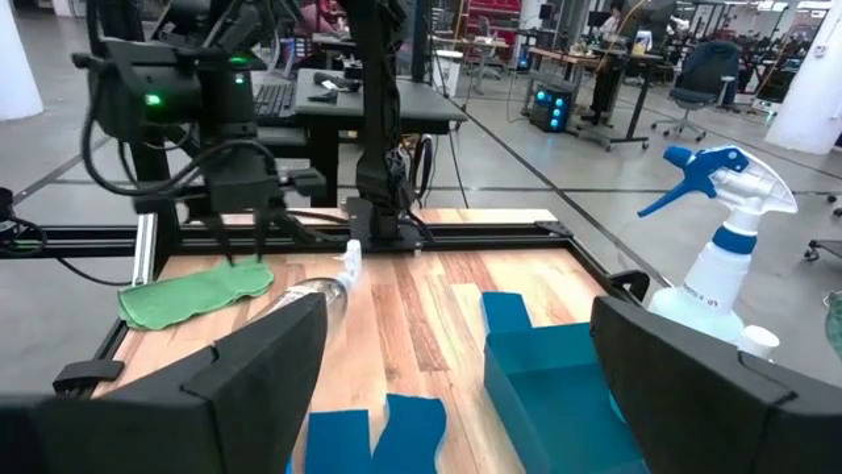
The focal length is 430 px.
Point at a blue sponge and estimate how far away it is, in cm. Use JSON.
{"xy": [413, 433], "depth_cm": 45.0}
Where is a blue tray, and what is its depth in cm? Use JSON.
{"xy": [571, 436], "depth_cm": 47.7}
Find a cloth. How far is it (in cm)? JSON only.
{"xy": [162, 303], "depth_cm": 60.4}
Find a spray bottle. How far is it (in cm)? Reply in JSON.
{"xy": [726, 173], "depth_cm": 37.9}
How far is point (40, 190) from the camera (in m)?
2.739
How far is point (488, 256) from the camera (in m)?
0.812
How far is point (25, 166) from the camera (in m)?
3.019
